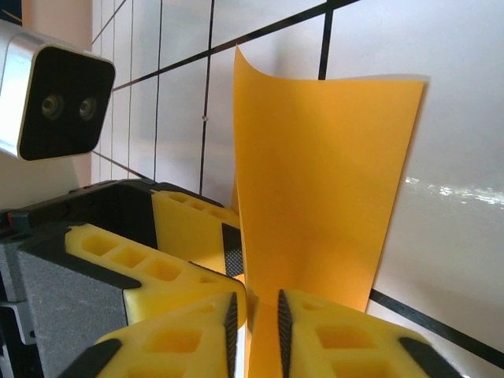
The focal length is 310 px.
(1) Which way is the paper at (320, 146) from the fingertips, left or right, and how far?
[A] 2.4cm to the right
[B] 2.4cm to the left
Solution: [A] 2.4cm to the right
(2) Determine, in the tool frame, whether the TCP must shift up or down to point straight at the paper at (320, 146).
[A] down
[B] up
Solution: [B] up
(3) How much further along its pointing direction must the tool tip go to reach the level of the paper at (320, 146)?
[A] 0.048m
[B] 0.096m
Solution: [A] 0.048m
